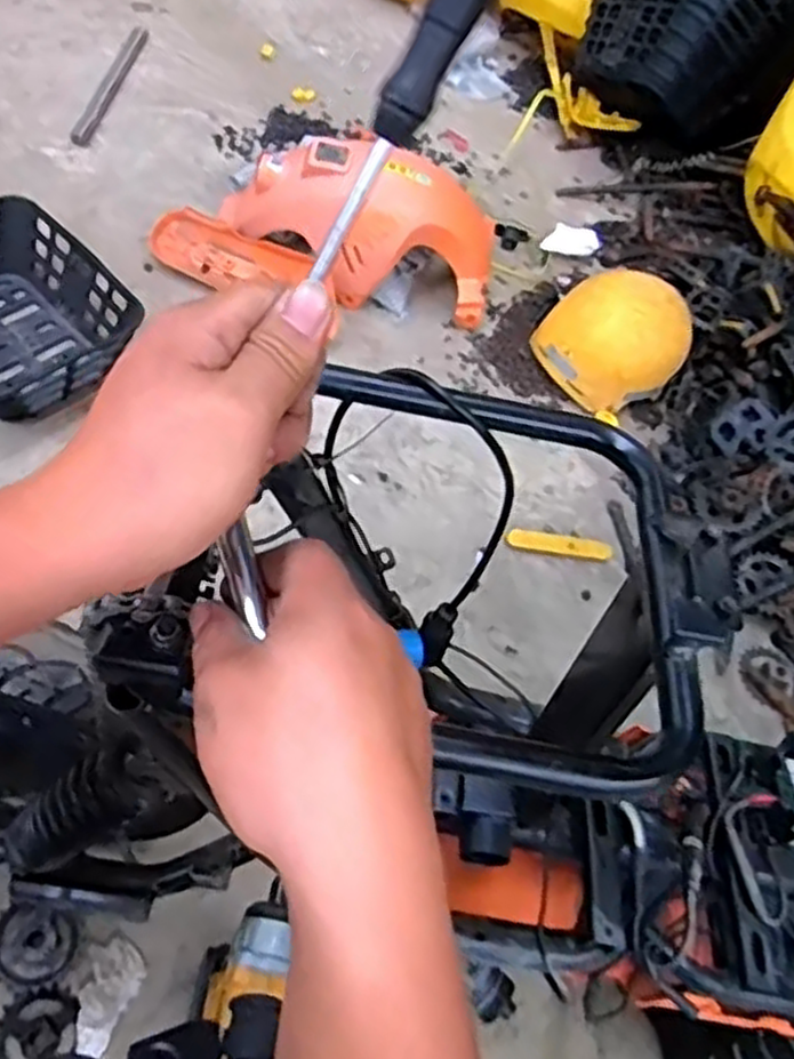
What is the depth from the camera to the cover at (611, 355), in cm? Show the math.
Edges: (563, 392), (671, 285)
Real span parallel to the image plane ≈ 22.4 cm
Span in the image = √((671 - 563)² + (392 - 285)²) = 152 px
Focal length ≈ 850 px
Distance = focal length · real span / span in the image = 850 · 22.4 / 152 = 125.3 cm
